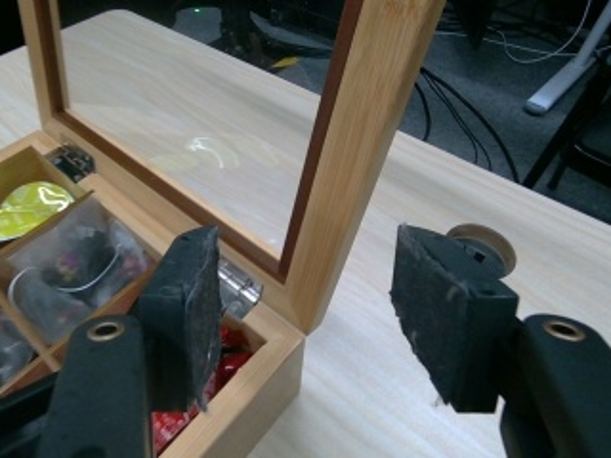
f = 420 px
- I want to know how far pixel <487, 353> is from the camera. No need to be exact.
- 8 cm
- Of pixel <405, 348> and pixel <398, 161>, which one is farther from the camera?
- Pixel <398, 161>
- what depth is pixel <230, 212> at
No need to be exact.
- 20 cm
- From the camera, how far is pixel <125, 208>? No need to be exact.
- 22 cm
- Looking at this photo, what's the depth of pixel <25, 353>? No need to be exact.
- 17 cm
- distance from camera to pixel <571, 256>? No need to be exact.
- 31 cm
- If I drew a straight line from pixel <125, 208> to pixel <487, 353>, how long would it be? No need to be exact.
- 20 cm
